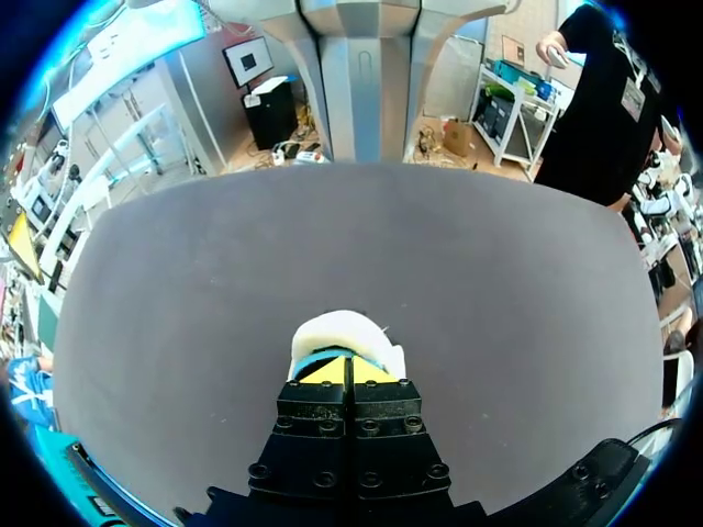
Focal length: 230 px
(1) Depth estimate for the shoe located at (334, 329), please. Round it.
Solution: 11 cm
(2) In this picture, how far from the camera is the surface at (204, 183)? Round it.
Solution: 37 cm
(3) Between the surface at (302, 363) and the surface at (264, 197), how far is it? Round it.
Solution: 29 cm
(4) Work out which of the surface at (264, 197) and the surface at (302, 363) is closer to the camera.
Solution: the surface at (302, 363)
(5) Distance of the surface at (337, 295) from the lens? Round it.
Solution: 24 cm
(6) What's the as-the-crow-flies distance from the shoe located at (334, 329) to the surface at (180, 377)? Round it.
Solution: 24 cm
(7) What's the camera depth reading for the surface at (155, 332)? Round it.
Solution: 23 cm
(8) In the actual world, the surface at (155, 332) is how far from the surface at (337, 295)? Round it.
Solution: 26 cm
